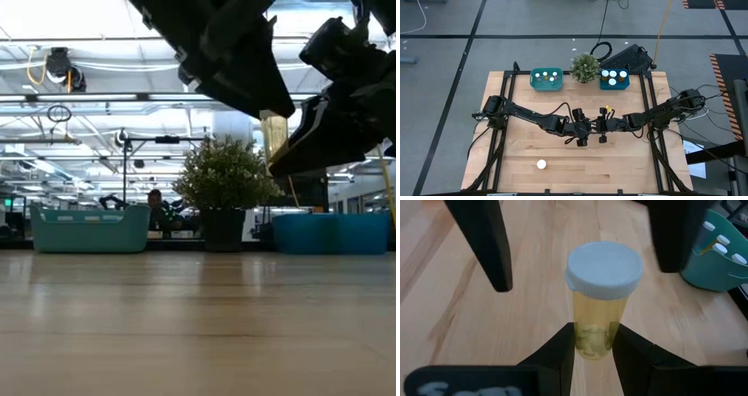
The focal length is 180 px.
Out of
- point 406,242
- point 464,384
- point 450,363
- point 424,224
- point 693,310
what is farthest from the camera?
point 693,310

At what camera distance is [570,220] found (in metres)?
0.348

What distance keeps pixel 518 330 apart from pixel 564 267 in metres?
0.121

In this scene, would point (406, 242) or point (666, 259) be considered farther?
point (406, 242)

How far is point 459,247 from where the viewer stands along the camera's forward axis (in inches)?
9.00

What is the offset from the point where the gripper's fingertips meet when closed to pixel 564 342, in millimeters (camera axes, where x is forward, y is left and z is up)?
(-33, 15, 0)

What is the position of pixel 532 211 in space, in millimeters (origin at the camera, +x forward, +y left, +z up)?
(326, 79, 161)

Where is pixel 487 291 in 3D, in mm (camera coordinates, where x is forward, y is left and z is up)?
(206, 102, 8)

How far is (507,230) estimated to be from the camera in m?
0.275

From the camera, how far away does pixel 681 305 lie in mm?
305

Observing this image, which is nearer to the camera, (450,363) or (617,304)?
(617,304)

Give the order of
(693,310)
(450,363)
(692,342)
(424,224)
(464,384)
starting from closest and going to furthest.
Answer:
(464,384), (450,363), (424,224), (692,342), (693,310)

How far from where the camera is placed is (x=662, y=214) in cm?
6.8

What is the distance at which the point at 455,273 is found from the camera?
20.6 cm

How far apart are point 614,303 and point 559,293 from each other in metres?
0.180

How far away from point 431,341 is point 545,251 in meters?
0.184

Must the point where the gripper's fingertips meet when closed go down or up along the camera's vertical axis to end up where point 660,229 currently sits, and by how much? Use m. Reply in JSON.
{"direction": "up", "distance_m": 0.046}

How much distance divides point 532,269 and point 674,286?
0.264 meters

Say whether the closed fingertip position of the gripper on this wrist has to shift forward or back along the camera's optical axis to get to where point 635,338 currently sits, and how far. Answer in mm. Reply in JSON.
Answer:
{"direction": "back", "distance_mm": 28}

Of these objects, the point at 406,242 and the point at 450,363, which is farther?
the point at 406,242

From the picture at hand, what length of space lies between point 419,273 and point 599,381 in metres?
0.229

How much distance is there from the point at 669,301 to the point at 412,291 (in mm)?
353

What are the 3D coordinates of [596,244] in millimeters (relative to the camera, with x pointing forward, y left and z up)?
(67, -8, 20)

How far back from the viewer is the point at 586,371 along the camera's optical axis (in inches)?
7.44

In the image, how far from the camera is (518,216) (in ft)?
1.001

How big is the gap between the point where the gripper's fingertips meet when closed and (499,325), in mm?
121

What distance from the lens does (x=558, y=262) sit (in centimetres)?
26.9
